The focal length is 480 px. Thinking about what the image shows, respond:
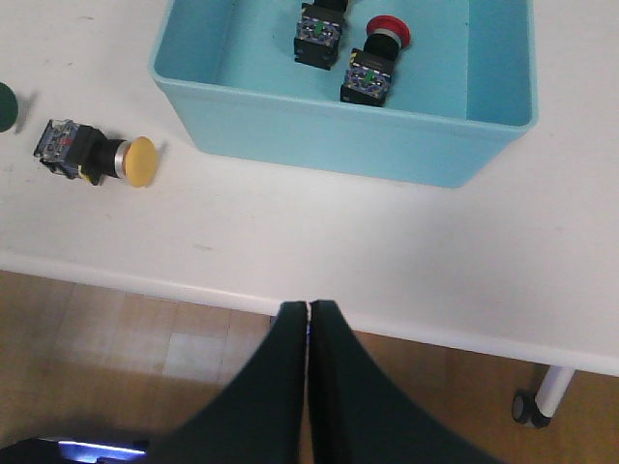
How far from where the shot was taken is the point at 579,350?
341mm

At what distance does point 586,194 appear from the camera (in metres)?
0.384

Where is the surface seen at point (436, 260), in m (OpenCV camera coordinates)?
(0.098, 0.030, 0.360)

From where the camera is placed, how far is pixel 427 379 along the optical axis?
1.273 m

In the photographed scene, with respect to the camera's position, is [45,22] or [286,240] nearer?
[286,240]

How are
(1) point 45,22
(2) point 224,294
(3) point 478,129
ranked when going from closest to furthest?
(3) point 478,129, (2) point 224,294, (1) point 45,22

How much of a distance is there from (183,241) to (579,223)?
12.06 inches

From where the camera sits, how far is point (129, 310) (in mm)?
1079

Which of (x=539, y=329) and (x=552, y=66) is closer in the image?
(x=539, y=329)

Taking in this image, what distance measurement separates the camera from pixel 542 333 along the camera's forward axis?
0.344 meters

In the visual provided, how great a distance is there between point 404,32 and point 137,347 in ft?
2.954

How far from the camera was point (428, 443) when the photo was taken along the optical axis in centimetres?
6.1

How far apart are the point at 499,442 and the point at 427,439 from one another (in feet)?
4.544

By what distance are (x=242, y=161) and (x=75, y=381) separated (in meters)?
0.858

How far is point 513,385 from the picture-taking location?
1.298 meters

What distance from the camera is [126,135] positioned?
1.276 ft

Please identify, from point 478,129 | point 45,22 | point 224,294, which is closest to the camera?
point 478,129

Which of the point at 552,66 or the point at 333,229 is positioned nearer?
the point at 333,229

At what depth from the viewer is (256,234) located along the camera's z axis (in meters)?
0.361

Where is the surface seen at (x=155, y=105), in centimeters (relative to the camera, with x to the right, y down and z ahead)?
(-12.7, -9.6, 40.0)

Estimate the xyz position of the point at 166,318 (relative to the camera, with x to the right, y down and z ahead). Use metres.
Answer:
(-0.314, 0.219, 1.075)

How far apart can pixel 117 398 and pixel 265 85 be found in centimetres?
85.2

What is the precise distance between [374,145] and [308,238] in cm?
8.7
